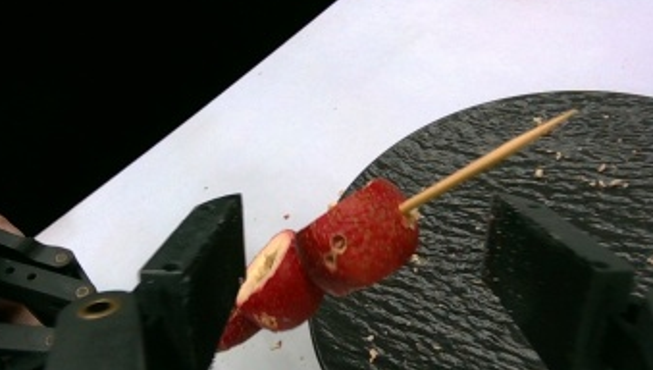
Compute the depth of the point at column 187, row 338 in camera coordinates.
0.070 m.
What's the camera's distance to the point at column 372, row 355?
0.181 m.
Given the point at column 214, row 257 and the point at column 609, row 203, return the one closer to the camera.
The point at column 214, row 257.
